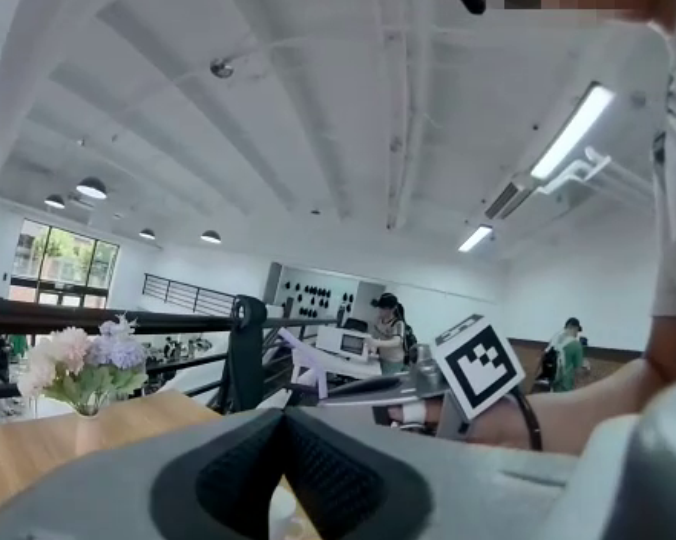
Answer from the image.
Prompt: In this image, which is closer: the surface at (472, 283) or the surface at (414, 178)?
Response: The surface at (414, 178) is closer to the camera.

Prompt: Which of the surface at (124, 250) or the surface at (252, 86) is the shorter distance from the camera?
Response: That's the surface at (252, 86).

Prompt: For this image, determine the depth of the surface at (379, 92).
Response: Depth: 2.49 m.

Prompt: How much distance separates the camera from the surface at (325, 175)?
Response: The camera is 4.29 m from the surface at (325, 175).

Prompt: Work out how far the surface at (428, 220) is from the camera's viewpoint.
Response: About 5.18 m.

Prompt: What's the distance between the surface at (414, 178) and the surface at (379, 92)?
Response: Around 1.68 m.

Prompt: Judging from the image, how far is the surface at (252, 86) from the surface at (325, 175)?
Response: Looks like 2.03 m.

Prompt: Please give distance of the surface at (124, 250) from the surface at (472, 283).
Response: That's roughly 10.19 m.

